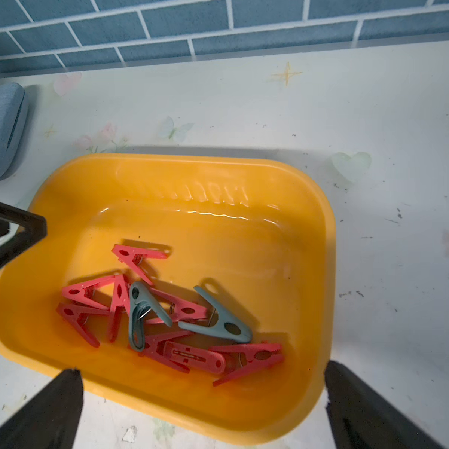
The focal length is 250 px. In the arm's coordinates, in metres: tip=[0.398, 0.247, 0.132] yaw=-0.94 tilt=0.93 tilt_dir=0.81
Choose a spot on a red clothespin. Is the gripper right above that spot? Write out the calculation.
Red clothespin: pixel (256, 351)
Spot straight below the gripper: (232, 370)
Error right in the picture: about 0.019 m
Error up in the picture: about 0.012 m
Picture right, in the arm's axes = (cos(yaw), sin(yaw)) = (cos(-0.94), sin(-0.94)) = (0.590, -0.808)
Picture up, in the arm's axes = (-sin(yaw), cos(yaw)) = (0.808, 0.590)
Move = error right * picture right + error up * picture up = 0.019 * (0.590, -0.808) + 0.012 * (0.808, 0.590) = (0.021, -0.008) m
Target = tip + move = (0.398, 0.247) + (0.021, -0.008) = (0.419, 0.239) m
Distance to move = sqrt(0.021^2 + (-0.008)^2) = 0.022 m
Lined up (within 0.02 m)? 0.022 >= 0.02, so no
